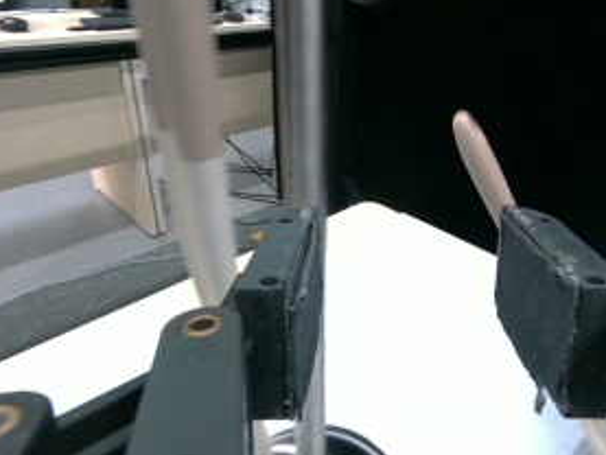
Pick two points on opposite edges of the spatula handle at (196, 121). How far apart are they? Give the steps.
Real size ≈ 1.8 cm
Edges: (160, 127), (220, 118)
Size in pixels = √((220 - 160)² + (127 - 118)²) = 61 px
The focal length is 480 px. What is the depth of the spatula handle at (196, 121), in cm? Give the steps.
Depth = focal length × real size / size in pixels = 480 × 1.8 / 61 = 14.2 cm
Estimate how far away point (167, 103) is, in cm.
13.9
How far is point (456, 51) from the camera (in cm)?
129.1
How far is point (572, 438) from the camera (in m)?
0.383
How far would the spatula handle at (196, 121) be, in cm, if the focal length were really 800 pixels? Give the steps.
Depth = focal length × real size / size in pixels = 800 × 1.8 / 61 = 23.6 cm
